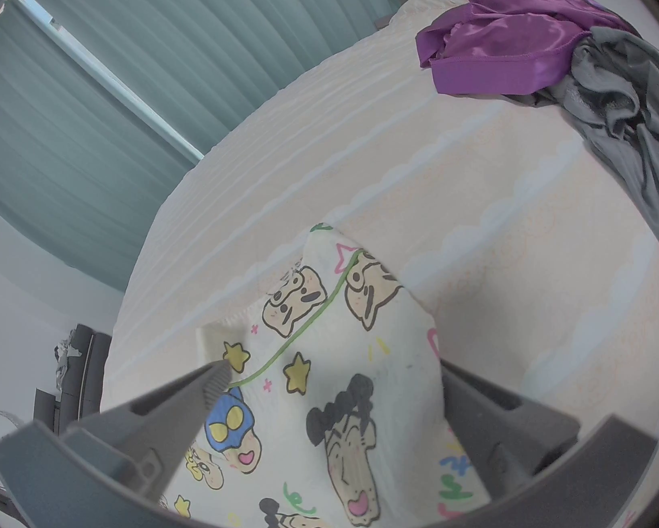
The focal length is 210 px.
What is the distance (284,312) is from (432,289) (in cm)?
9.1

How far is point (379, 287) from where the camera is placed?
0.318 ft

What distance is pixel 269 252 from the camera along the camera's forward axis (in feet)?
0.589

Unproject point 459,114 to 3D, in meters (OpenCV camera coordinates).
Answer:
(0.118, -0.132, 0.144)

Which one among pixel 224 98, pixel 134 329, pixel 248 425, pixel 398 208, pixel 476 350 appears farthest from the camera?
pixel 224 98

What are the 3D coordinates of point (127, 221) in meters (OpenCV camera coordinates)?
(-1.522, -0.311, 1.145)

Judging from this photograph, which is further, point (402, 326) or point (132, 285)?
point (132, 285)

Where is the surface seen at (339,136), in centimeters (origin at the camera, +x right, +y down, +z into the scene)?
(1.4, -14.8, 22.1)

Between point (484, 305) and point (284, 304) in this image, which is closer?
point (484, 305)

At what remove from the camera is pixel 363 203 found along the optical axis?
15.1 cm

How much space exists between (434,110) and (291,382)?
25.5 centimetres

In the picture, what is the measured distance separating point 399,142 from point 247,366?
0.215 meters

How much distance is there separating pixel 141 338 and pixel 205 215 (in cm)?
24.8

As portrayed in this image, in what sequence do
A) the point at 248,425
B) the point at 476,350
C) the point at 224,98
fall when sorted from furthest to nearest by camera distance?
the point at 224,98 > the point at 248,425 > the point at 476,350

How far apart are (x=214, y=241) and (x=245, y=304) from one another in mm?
140

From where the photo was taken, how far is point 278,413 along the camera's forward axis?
100mm

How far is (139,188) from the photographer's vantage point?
1.028 m

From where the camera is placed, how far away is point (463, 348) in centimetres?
8.0

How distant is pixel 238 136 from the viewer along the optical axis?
58.5 cm

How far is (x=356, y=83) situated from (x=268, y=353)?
0.434 meters

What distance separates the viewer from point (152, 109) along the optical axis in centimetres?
73.1

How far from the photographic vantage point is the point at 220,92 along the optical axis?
0.844 meters

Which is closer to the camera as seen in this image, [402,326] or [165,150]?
[402,326]
